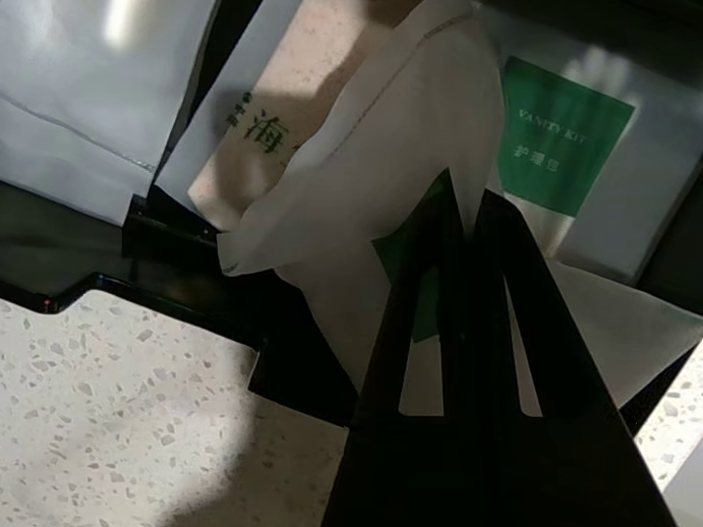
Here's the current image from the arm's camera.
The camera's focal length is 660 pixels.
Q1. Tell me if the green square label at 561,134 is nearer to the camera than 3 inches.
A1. No.

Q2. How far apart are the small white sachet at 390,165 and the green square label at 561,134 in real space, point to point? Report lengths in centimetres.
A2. 4.1

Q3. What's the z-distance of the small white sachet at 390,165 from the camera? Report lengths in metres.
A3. 0.134

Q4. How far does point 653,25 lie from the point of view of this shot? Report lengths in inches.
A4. 5.2

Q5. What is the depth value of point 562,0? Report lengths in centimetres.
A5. 13.3

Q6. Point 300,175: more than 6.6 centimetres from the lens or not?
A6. Yes.

